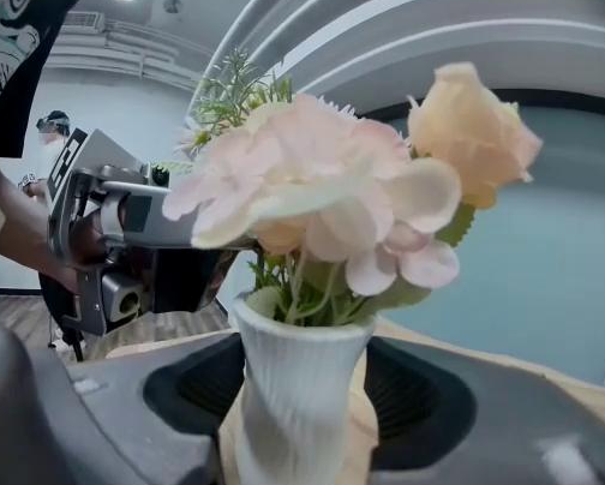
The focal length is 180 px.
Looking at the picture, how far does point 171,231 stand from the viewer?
8.1cm

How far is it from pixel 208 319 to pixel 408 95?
252.3 centimetres

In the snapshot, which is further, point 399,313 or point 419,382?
point 399,313

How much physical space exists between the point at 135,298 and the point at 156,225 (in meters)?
0.07

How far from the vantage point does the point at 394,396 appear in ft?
0.20

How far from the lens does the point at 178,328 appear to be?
4.998 feet

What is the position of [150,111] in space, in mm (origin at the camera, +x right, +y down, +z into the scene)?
(-1924, -1705, 1599)

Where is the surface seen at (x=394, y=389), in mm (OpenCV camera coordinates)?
(41, 65, 62)

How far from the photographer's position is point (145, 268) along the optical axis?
108 millimetres

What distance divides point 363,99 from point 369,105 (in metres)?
0.07

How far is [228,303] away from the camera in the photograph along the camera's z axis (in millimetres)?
1786

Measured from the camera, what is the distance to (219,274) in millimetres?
132

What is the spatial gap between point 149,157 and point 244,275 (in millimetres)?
1932

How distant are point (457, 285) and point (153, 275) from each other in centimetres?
101.8

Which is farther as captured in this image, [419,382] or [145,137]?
[145,137]

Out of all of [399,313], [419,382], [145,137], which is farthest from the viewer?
[145,137]

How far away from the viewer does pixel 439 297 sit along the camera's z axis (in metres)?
0.73

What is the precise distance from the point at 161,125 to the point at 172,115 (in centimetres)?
20.4

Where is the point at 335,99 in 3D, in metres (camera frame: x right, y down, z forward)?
(0.195, -0.833, 0.892)

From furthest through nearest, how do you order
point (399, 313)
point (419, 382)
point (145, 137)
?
point (145, 137), point (399, 313), point (419, 382)

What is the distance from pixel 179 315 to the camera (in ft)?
5.61

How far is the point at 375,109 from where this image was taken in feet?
3.04
